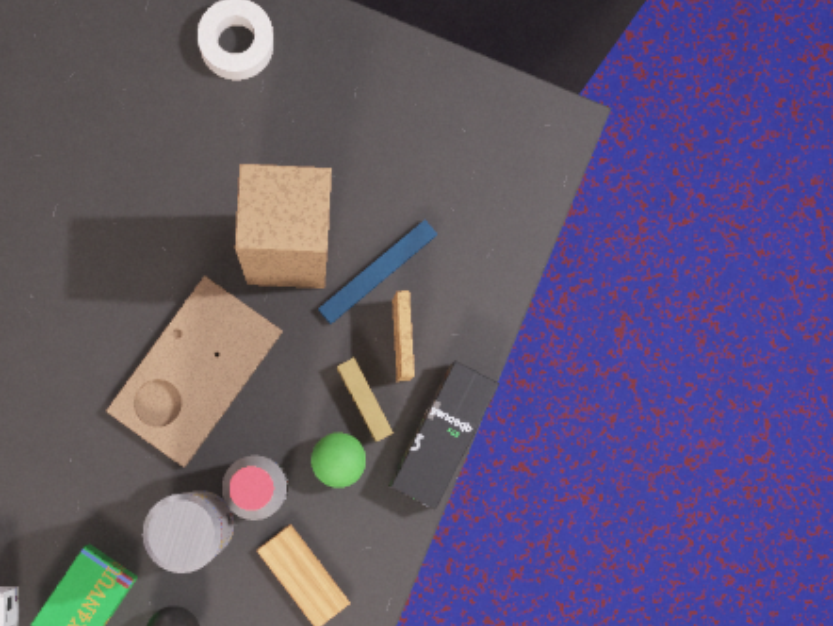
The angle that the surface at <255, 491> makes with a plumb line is 90 degrees.
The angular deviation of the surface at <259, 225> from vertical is 90 degrees.
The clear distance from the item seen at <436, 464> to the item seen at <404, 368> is 2.3 centimeters.
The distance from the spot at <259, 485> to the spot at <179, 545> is 6.7 centimeters.
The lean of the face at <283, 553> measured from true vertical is 90 degrees.
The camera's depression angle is 80 degrees.
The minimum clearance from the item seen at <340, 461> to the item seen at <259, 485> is 2.1 centimeters.
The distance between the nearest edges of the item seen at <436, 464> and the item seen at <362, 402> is 1.6 centimeters.
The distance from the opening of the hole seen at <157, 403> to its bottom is 1.0 centimeters.
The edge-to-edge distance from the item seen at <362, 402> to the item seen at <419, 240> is 3.4 centimeters.
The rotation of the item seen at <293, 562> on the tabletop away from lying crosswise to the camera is 52 degrees.
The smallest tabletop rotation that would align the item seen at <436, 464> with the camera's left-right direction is 63 degrees.
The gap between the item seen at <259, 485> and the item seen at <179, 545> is 0.5 centimeters.
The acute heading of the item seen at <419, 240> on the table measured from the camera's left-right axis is 41 degrees.
